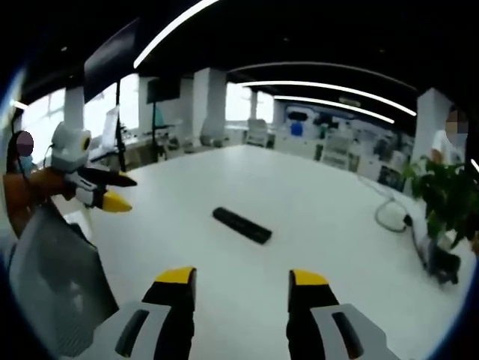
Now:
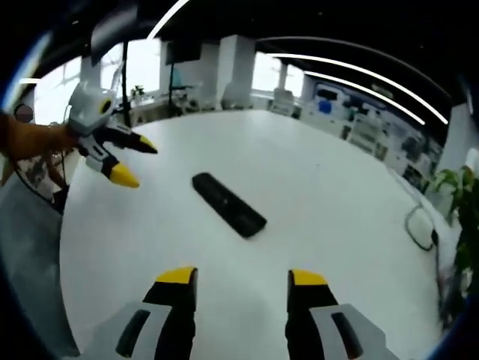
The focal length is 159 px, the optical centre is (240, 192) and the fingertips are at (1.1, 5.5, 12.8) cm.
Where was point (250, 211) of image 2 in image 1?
[253, 225]
